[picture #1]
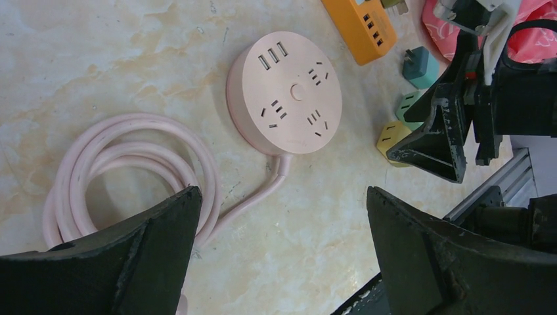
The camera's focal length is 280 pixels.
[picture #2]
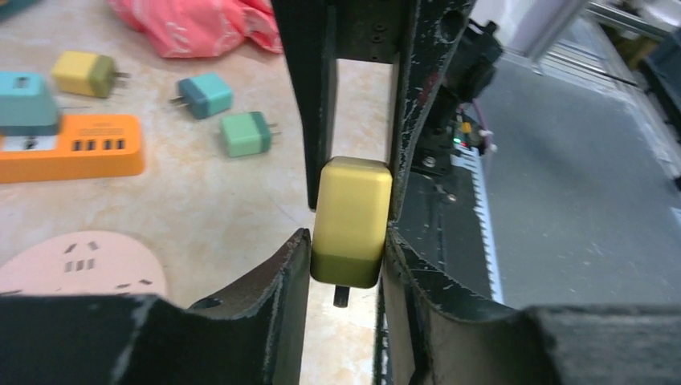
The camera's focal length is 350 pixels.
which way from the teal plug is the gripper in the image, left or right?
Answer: right
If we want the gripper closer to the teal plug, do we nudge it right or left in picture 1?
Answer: right
